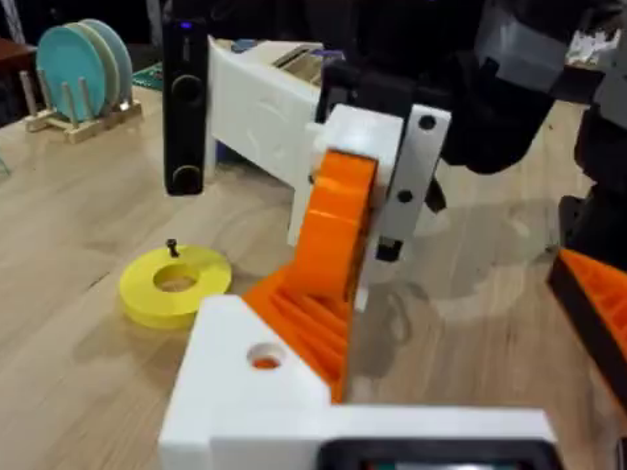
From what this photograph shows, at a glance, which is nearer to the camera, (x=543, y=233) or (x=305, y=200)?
(x=305, y=200)

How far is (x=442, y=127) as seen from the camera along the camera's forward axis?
228 mm

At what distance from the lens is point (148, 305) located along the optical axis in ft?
1.23

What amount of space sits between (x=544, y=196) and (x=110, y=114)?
0.58 metres

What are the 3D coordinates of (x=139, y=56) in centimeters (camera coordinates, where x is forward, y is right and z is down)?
(219.9, -78.4, -80.7)

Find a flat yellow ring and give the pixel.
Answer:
(174, 283)

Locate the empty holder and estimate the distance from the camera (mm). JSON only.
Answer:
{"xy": [83, 126], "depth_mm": 631}

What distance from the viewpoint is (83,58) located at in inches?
24.31

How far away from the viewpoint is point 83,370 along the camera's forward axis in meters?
0.34

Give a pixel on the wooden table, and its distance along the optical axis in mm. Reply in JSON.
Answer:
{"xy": [28, 260], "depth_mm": 433}

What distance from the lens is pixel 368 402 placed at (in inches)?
13.05

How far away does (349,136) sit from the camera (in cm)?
20.0

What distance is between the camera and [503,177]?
0.61 m

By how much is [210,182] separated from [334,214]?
411 millimetres

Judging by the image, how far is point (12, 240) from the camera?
0.45 m

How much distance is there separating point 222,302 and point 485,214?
1.452 ft

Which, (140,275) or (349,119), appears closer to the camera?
(349,119)

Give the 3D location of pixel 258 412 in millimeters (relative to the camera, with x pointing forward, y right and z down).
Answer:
(109, -12, 40)
